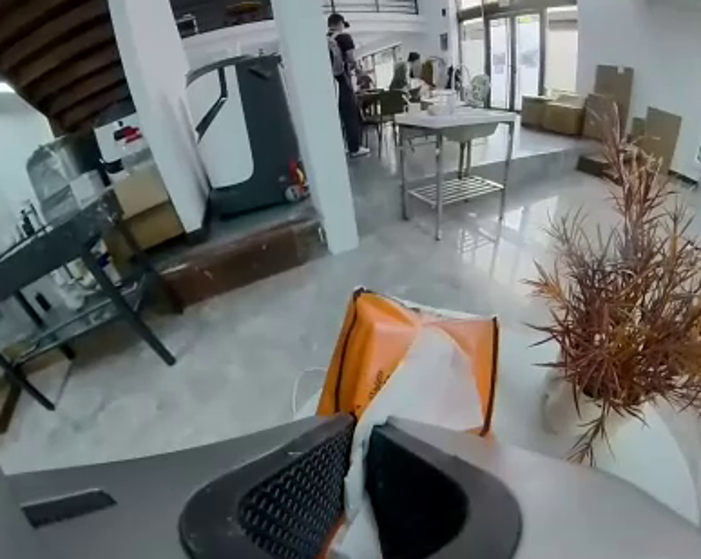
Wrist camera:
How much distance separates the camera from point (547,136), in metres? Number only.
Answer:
3.12
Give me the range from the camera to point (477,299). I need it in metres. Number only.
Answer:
1.37
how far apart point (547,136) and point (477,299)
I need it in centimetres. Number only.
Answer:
349
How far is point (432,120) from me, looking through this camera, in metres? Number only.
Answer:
1.50
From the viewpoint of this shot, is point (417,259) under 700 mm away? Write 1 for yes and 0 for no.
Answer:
0
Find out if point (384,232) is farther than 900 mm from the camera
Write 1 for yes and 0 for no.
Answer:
1
